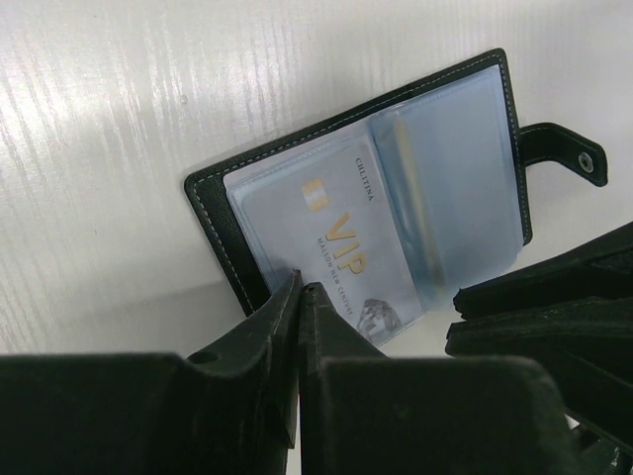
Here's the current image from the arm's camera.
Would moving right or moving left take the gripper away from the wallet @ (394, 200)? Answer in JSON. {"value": "left"}
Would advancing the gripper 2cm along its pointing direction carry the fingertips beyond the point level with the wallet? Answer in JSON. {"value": false}
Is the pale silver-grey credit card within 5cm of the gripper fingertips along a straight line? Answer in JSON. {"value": true}
